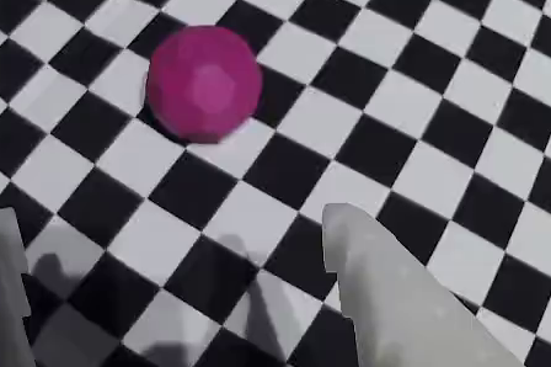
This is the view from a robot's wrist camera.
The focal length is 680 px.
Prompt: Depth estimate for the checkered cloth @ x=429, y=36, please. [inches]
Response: It's about 9.2 in away.

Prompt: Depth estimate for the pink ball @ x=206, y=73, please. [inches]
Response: It's about 7.3 in away.

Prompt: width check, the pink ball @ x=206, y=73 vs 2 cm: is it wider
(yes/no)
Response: yes

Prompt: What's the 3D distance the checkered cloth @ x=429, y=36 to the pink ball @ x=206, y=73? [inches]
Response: roughly 3.5 in

